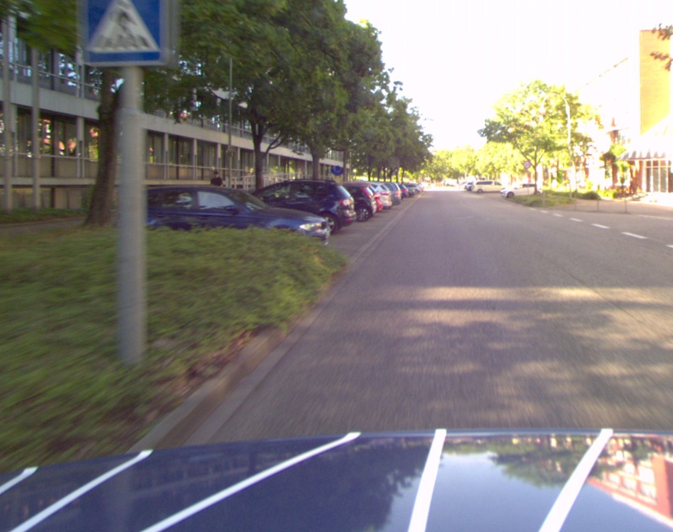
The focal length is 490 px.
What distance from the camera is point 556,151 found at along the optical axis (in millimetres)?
38905

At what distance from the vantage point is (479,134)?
131ft

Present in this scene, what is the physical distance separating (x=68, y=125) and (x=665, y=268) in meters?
27.1

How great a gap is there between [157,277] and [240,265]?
1.05m

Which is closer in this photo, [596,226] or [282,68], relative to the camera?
[282,68]

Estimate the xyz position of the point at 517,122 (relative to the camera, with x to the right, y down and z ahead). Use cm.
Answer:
(1421, -1100, 3523)

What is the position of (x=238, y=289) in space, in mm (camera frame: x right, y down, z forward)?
(-980, 222, 5844)

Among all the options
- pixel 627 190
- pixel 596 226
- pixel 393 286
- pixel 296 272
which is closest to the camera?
pixel 296 272

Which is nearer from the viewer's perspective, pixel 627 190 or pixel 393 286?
pixel 393 286

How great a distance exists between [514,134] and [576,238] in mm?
24877

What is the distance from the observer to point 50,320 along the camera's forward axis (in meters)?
5.14

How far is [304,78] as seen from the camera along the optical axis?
14.5m

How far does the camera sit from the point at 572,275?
8040 millimetres

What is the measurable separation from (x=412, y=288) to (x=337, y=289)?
115 cm

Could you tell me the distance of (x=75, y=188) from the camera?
88.9 ft

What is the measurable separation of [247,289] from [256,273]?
592 mm

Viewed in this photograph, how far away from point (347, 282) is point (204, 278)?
3.14m

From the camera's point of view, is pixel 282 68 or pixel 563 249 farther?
pixel 282 68

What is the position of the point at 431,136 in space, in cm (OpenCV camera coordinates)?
(989, -1304, 4808)

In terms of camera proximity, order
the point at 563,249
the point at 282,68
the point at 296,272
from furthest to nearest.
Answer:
1. the point at 282,68
2. the point at 563,249
3. the point at 296,272

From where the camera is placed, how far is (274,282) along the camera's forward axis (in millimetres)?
6415

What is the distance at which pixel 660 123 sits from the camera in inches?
1455

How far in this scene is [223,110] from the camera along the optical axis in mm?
22556
